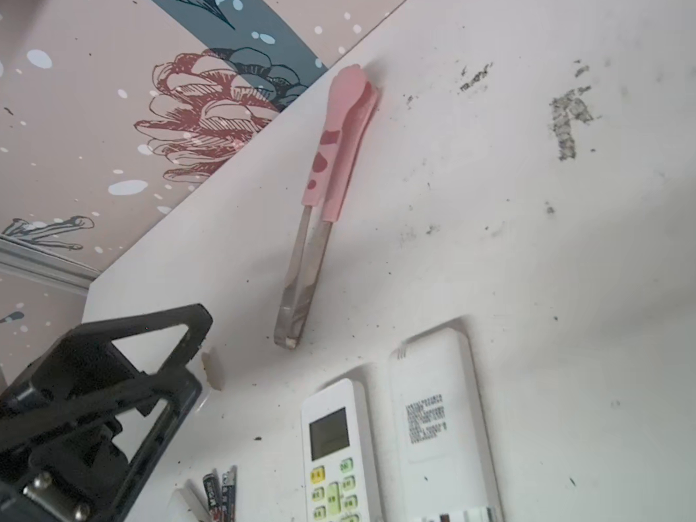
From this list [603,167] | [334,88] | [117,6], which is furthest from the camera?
[117,6]

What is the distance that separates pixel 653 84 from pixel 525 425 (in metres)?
0.187

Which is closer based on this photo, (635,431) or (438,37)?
(635,431)

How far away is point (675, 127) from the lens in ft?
0.720

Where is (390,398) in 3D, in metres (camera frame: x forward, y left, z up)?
(0.289, -0.030, -0.086)

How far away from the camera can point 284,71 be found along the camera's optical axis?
1.799 feet

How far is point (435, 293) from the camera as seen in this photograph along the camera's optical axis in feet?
0.960

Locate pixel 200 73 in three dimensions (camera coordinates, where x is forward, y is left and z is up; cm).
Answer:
(55.9, 17.1, 20.5)

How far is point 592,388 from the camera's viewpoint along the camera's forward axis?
8.05 inches

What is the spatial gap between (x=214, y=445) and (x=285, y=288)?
0.516ft

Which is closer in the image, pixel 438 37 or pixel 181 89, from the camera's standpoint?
pixel 438 37

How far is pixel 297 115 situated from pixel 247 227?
0.129 m

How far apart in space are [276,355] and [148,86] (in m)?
0.375

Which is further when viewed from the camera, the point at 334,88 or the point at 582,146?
the point at 334,88

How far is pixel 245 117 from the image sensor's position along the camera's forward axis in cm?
60.4

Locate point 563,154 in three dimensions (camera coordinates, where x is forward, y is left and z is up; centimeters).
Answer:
(26.0, -13.0, 5.9)

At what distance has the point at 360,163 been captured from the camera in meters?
0.401

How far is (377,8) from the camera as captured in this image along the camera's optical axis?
1.582 ft

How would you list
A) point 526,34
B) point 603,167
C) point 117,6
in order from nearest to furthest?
point 603,167 → point 526,34 → point 117,6

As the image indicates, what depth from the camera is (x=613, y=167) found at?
235 mm

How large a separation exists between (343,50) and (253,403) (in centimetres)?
37.1

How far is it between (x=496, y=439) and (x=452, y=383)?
0.118ft

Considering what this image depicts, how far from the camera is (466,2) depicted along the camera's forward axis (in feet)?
1.221
